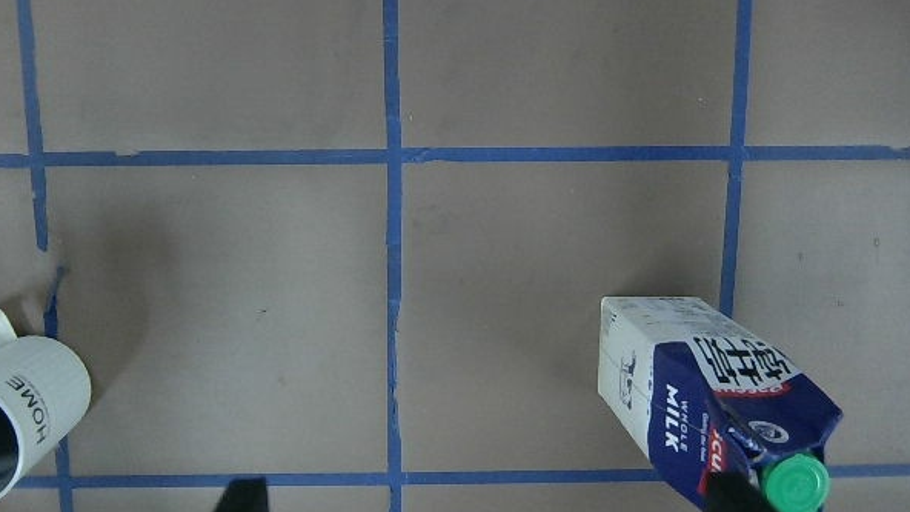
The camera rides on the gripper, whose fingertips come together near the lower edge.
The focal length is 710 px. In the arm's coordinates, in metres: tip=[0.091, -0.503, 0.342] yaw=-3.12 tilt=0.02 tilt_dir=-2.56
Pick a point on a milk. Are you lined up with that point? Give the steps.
Milk: pixel (712, 409)
Going straight down, the gripper lands at: (440, 264)
Error right in the picture ≈ 0.127 m
Error up in the picture ≈ -0.050 m
Picture right, in the arm's axes = (cos(yaw), sin(yaw)) = (cos(-3.12), sin(-3.12)) = (-1.000, -0.022)
Picture up, in the arm's axes = (-sin(yaw), cos(yaw)) = (0.022, -1.000)
Move = error right × picture right + error up × picture up = 0.127 × (-1.000, -0.022) + (-0.050) × (0.022, -1.000) = (-0.128, 0.047) m
Target = tip + move = (0.091, -0.503) + (-0.128, 0.047) = (-0.037, -0.456) m
Length of the move = √((-0.128)² + 0.047²) = 0.136 m
Lined up (within 0.02 m)? 0.136 ≥ 0.02, so no
